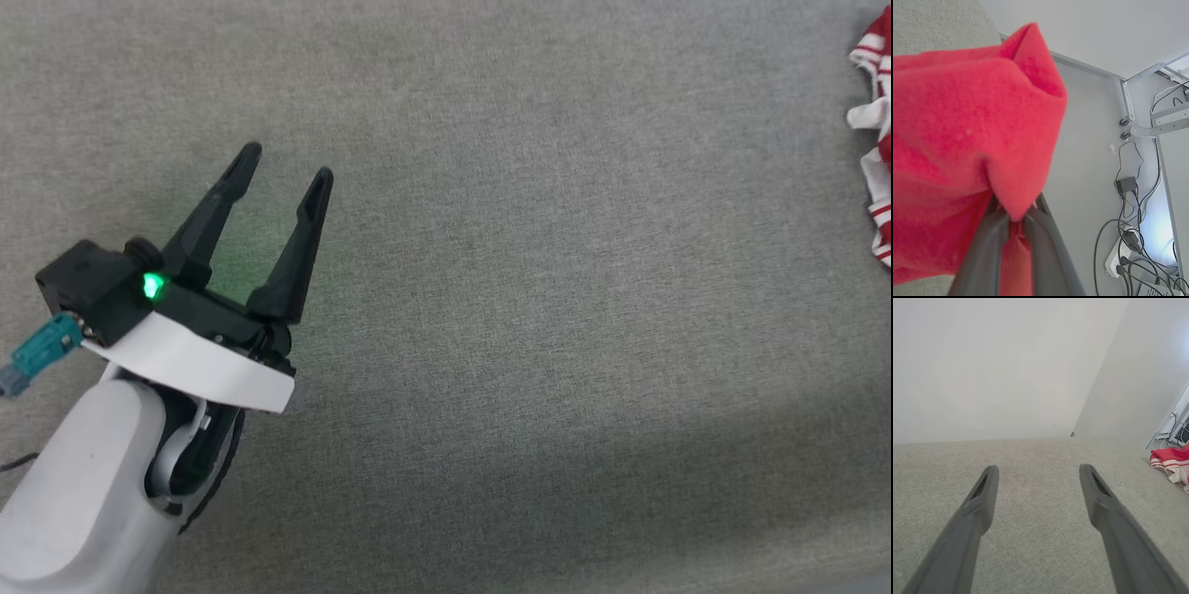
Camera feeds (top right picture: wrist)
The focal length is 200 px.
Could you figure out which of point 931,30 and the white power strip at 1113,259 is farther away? the white power strip at 1113,259
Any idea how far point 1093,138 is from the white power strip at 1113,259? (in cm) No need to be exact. approximately 46 cm
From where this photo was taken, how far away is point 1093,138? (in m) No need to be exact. approximately 0.88 m
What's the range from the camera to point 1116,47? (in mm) approximately 826 mm
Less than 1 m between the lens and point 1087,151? yes
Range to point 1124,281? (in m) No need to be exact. approximately 0.80 m
